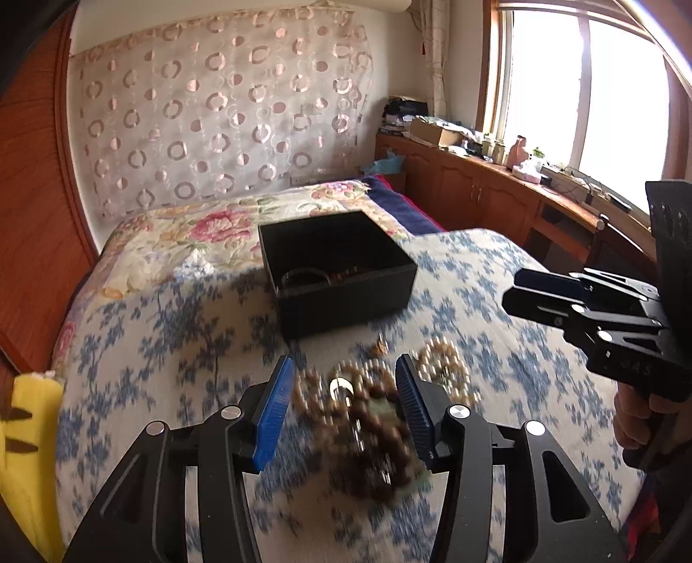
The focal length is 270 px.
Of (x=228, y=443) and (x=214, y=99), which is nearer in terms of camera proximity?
(x=228, y=443)

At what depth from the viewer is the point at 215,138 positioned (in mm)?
1485

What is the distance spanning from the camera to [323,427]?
173 mm

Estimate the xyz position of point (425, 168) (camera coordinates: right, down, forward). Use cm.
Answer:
(54.9, -86.4, 162.6)

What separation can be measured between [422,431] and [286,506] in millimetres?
122

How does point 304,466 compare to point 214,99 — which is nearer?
point 304,466

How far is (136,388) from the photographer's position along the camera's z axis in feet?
0.57

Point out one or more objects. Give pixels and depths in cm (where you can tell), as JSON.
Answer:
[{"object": "open black rectangular box", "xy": [346, 281], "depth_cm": 20.8}, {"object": "cream pearl necklace", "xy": [450, 368]}]

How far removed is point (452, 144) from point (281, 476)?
1.91 m

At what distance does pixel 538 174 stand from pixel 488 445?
1.59m

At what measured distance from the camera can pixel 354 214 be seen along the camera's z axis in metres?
0.31

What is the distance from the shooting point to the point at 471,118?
4.947 feet

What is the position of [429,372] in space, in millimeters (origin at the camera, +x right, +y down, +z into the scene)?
(69, 64, 206)

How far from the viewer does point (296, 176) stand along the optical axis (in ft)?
6.42

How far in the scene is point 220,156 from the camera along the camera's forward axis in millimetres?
1591

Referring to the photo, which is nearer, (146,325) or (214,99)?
(146,325)

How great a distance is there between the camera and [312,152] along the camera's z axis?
1.86m

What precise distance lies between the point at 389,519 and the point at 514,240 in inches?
56.76
